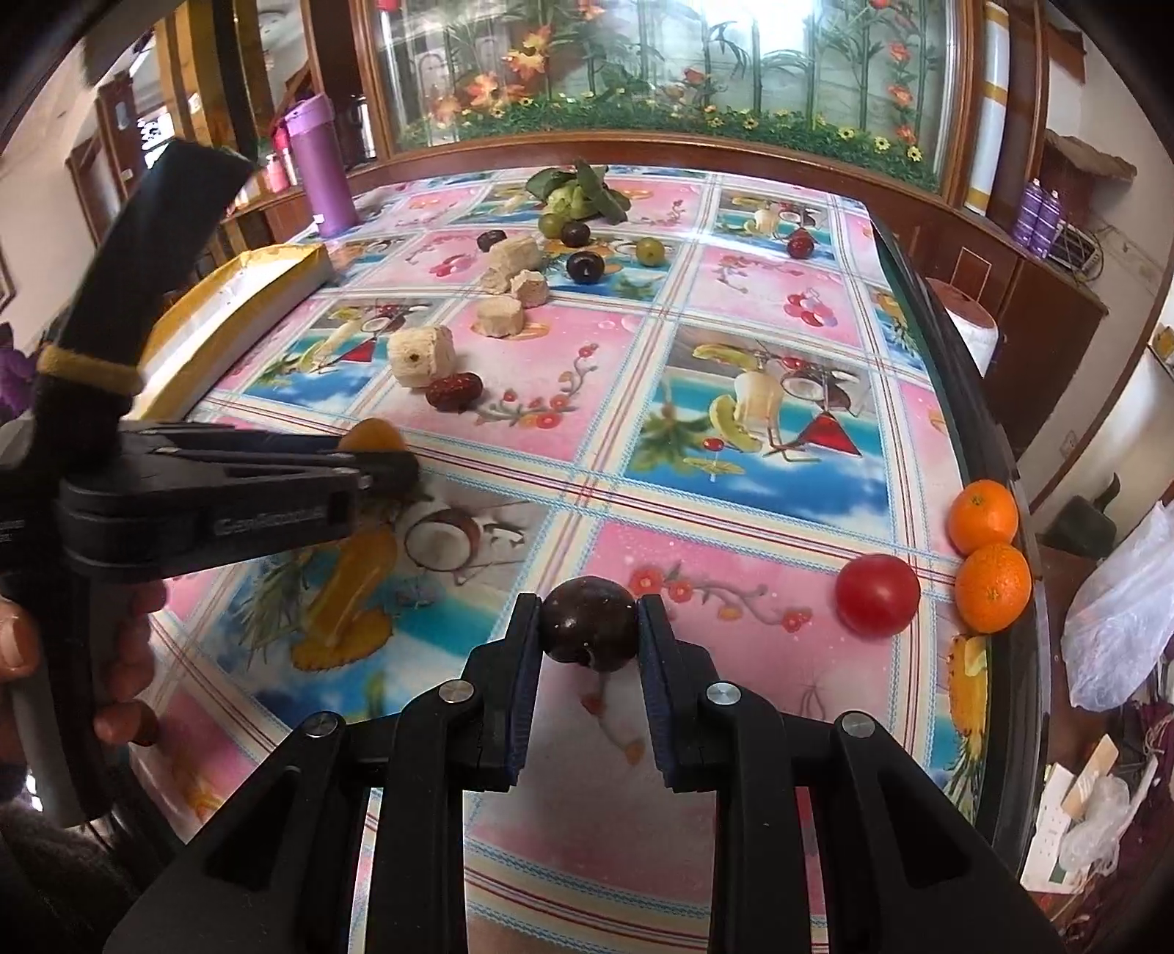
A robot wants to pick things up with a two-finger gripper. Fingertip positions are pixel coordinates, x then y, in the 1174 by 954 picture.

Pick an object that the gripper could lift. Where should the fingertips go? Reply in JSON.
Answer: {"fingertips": [[466, 325], [540, 319]]}

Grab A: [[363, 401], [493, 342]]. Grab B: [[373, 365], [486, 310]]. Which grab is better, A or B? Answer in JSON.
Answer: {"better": "A", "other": "misses"}

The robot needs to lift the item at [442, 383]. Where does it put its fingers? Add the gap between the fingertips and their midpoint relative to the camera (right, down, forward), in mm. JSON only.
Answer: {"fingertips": [[390, 416], [470, 332]], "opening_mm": 77, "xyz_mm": [-82, -66, 232]}

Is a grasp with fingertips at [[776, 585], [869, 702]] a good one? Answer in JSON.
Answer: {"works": false, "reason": "misses"}

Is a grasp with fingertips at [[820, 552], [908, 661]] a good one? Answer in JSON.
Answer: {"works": true}

